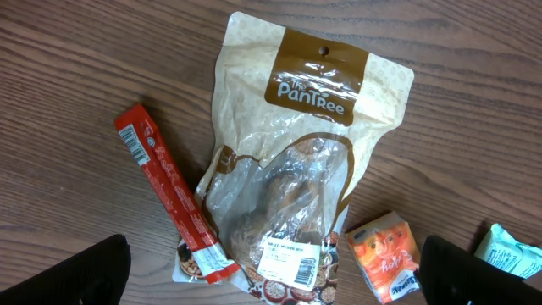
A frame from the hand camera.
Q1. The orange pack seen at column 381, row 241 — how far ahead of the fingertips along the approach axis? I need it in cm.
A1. 11.2cm

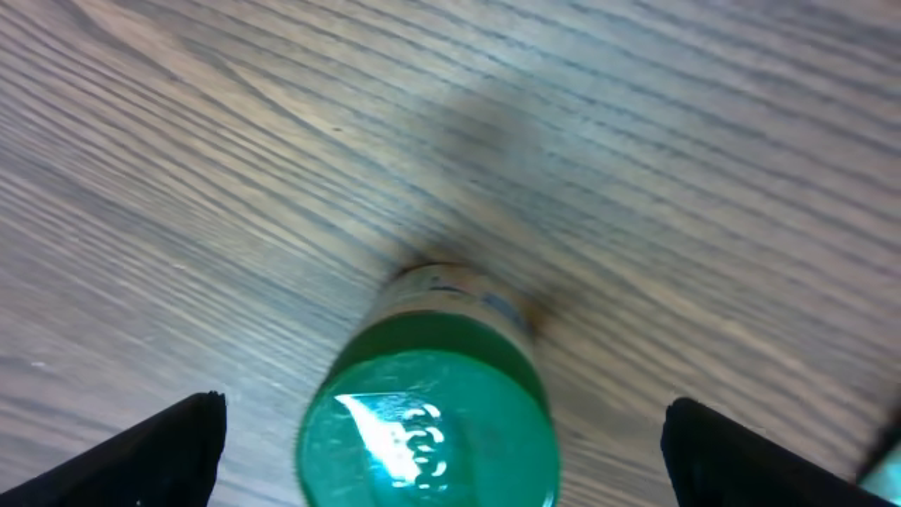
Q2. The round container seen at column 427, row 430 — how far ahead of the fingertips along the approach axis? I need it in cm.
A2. 0.7cm

